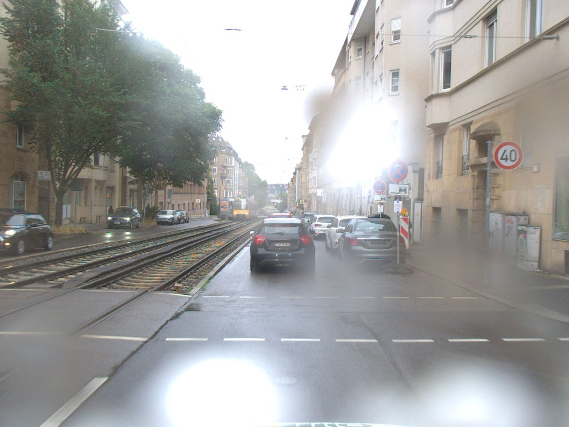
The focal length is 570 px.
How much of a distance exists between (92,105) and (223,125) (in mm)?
24688

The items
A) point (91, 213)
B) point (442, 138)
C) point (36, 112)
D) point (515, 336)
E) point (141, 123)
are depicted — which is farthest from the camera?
point (91, 213)

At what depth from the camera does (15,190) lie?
3609 centimetres

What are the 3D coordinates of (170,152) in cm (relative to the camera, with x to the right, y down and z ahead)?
(-1034, -530, 5233)

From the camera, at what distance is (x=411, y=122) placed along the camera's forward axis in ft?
103

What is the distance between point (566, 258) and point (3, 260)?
48.6 ft

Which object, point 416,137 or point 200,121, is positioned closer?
point 416,137

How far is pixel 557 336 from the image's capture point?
7.13 metres

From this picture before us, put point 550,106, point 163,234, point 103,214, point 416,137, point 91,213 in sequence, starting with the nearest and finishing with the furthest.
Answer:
point 550,106 → point 416,137 → point 163,234 → point 91,213 → point 103,214

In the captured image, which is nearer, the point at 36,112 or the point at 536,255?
the point at 536,255

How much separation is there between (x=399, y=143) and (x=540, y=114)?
55.7ft

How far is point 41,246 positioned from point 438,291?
615 inches

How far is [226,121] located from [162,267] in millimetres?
38339

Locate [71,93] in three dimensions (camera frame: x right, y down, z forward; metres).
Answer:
(-11.32, -6.06, 30.70)

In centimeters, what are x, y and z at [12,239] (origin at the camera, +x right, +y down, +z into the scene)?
(-931, 84, 1987)

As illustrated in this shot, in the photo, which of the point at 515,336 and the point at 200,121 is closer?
the point at 515,336

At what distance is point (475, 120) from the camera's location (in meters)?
19.8

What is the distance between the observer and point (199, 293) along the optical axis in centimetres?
1129

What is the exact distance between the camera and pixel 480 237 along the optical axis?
18.7m

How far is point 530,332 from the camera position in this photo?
750 centimetres

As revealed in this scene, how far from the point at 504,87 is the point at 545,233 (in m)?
5.06

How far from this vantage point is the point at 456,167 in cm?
2144

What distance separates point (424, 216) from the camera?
26050 mm
